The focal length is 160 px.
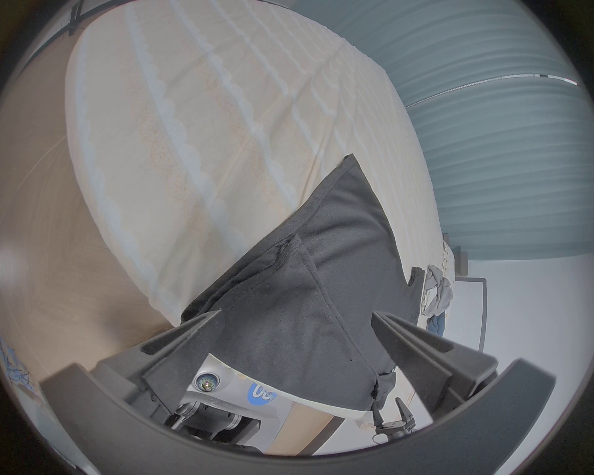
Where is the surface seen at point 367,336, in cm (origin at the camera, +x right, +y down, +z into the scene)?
(13.2, 18.2, 25.3)

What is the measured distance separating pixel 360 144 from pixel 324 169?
5.66 inches

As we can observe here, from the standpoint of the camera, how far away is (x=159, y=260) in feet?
0.324

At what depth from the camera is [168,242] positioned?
102mm

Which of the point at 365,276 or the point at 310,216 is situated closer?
the point at 310,216

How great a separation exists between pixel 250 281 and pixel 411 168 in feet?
2.366

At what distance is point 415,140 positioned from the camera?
762 mm

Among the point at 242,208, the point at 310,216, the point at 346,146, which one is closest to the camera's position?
the point at 242,208

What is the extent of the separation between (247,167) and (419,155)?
1091 mm

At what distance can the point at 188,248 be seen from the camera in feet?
0.365

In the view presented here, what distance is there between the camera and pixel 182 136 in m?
0.105

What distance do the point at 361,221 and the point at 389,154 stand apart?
28.7 cm

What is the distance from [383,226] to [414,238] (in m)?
0.294

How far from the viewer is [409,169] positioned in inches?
19.92

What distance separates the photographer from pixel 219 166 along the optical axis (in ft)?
0.413

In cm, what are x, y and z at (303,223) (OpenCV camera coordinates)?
(0.9, -1.6, 17.4)

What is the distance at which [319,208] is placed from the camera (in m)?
0.190

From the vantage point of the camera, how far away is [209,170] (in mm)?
121

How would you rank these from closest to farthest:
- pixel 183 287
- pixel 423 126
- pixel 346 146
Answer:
pixel 183 287, pixel 346 146, pixel 423 126

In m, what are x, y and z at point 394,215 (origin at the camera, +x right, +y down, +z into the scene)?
(0.239, -0.054, 0.351)

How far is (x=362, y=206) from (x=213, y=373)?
0.284 m

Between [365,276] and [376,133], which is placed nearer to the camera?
[365,276]

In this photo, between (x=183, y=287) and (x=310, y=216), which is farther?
(x=310, y=216)
